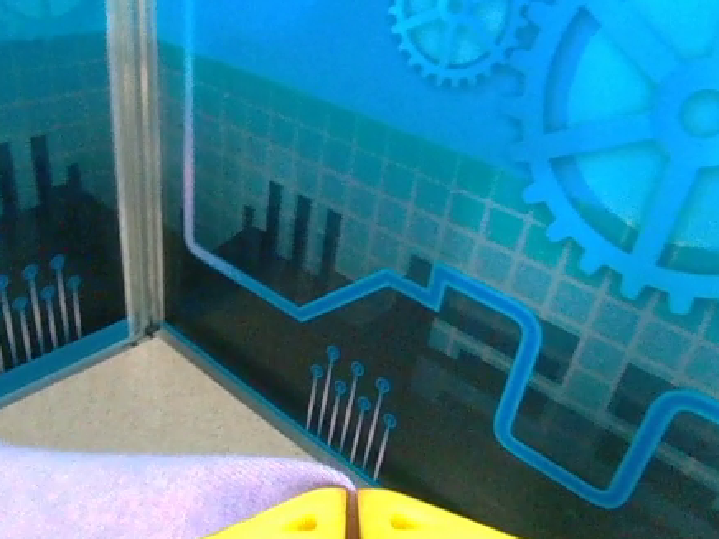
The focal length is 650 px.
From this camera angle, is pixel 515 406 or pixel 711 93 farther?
pixel 515 406

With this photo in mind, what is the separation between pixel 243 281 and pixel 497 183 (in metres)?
0.38

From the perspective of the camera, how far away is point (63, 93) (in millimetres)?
728

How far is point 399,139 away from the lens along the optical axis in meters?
0.59

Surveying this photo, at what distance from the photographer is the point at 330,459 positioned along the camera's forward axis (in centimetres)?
77.7

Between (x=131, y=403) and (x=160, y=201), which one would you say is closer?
(x=131, y=403)

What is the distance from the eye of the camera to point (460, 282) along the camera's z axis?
598 millimetres

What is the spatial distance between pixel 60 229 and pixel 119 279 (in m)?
0.13

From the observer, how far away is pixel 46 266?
0.81 m

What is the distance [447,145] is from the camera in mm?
561

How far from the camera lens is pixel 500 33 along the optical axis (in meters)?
0.50

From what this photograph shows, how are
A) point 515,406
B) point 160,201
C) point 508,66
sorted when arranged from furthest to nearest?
point 160,201
point 515,406
point 508,66

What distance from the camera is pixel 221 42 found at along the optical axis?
0.69 m

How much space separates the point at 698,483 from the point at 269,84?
1.756 feet

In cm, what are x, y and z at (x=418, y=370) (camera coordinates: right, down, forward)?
(6.0, 10.4, 66.6)

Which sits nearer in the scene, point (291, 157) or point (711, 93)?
point (711, 93)

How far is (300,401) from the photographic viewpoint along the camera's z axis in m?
0.81

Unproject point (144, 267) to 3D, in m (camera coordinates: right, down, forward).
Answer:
(-0.306, -0.002, 0.910)

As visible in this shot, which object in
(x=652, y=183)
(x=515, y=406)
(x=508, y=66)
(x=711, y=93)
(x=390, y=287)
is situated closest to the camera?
(x=711, y=93)

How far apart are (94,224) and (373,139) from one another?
43.1 cm

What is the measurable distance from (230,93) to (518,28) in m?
0.34

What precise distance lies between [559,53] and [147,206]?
0.58 meters

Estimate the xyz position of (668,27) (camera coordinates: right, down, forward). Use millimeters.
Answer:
(203, -159, 428)
